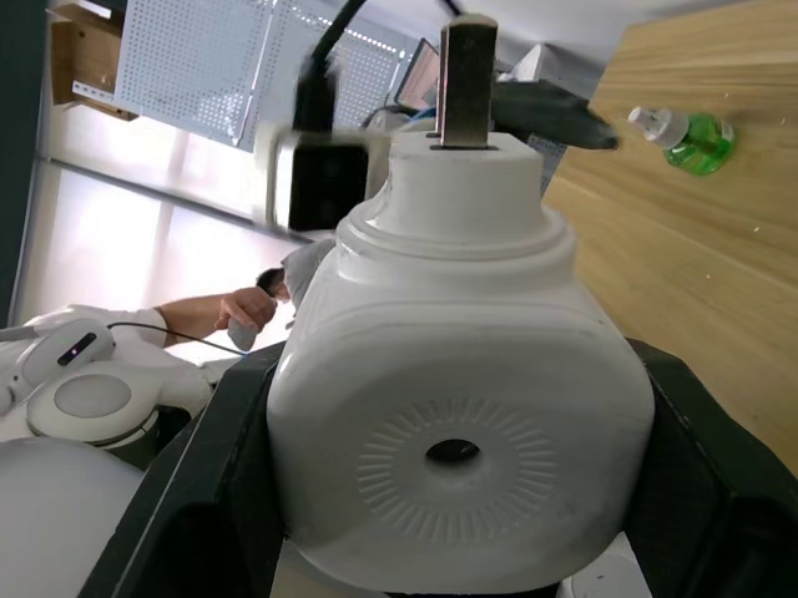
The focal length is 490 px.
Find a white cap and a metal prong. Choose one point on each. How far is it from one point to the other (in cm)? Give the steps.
White cap: pixel (663, 125), depth ≈ 39.3 cm
Metal prong: pixel (471, 34), depth ≈ 6.8 cm
Gap across the image ≈ 23.1 cm
Depth gap = 39.3 − 6.8 = 32.5 cm
Distance = √(gap across the image² + depth gap²) = √(23.1² + 32.5²) = 39.9 cm
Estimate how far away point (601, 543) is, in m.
0.078
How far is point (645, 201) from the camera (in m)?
0.492
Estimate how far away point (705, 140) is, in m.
0.391
